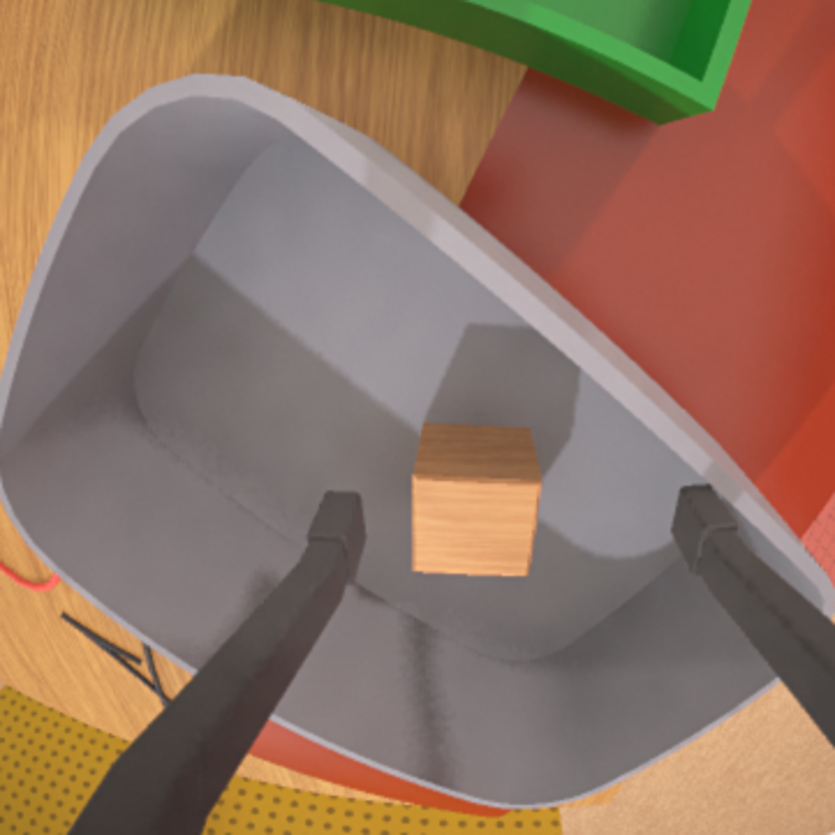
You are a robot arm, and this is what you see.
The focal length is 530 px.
How far is it, along the gripper's heading, from the fingertips to the bin at pixel (320, 368)? Roughly is fine.
7 centimetres
How far to the side of the end effector does the bin at pixel (320, 368) lie? Roughly is fine.
6 centimetres to the left
What is the depth gap between the gripper fingertips and the cube, along the approach direction only? Roughly is fine.
4 centimetres
